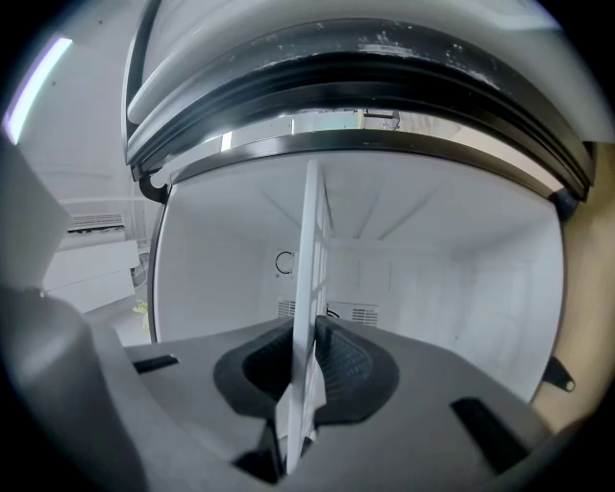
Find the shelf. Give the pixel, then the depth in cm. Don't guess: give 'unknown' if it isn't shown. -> (x=310, y=287), 8.7 cm
